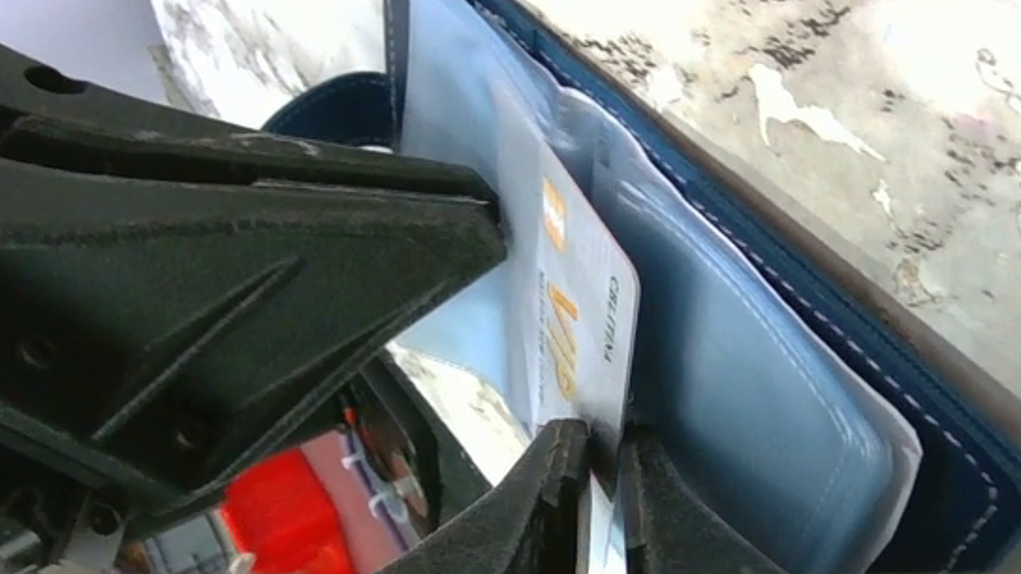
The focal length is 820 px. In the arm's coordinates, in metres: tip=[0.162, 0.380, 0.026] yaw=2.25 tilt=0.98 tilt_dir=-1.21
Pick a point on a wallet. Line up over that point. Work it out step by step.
Wallet: at (835, 452)
Going straight down, the gripper lands at: (655, 414)
Gap right in the image: about 0.049 m
Gap up in the image: about 0.031 m, after correcting for the viewing angle (in raw pixels, the point is below the landing spot)
Image right, in the arm's axes = (cos(yaw), sin(yaw)) = (cos(2.25), sin(2.25)) = (-0.628, 0.778)
Image up, in the arm's axes = (-sin(yaw), cos(yaw)) = (-0.778, -0.628)
Move = gap right * image right + gap up * image up = 0.049 * (-0.628, 0.778) + 0.031 * (-0.778, -0.628) = (-0.055, 0.019) m
Goal = tip + move = (0.162, 0.380) + (-0.055, 0.019) = (0.107, 0.399) m
Length of the move = sqrt((-0.055)^2 + 0.019^2) = 0.058 m
Lined up before the move (within 0.02 m)? 0.058 >= 0.02, so no
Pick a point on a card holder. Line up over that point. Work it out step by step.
Card holder: at (974, 509)
Going straight down, the gripper lands at: (655, 414)
Gap right in the image: about 0.065 m
Gap up in the image: about 0.034 m, after correcting for the viewing angle (in raw pixels, the point is below the landing spot)
Image right, in the arm's axes = (cos(yaw), sin(yaw)) = (cos(2.25), sin(2.25)) = (-0.628, 0.778)
Image up, in the arm's axes = (-sin(yaw), cos(yaw)) = (-0.778, -0.628)
Move = gap right * image right + gap up * image up = 0.065 * (-0.628, 0.778) + 0.034 * (-0.778, -0.628) = (-0.067, 0.029) m
Goal = tip + move = (0.162, 0.380) + (-0.067, 0.029) = (0.095, 0.409) m
Length of the move = sqrt((-0.067)^2 + 0.029^2) = 0.073 m
Lined up before the move (within 0.02 m)? 0.073 >= 0.02, so no
